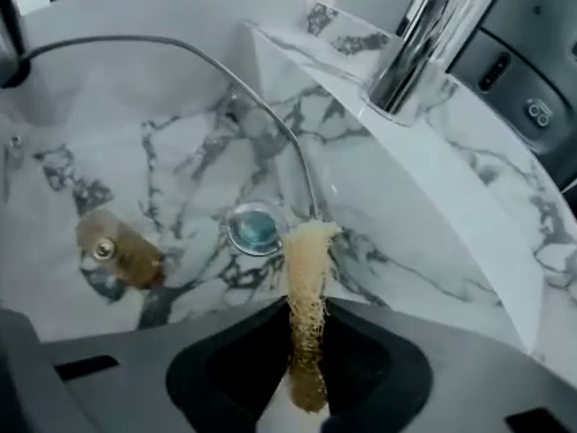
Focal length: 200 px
The estimated width of the drain at <254, 226> is 5.5 cm.
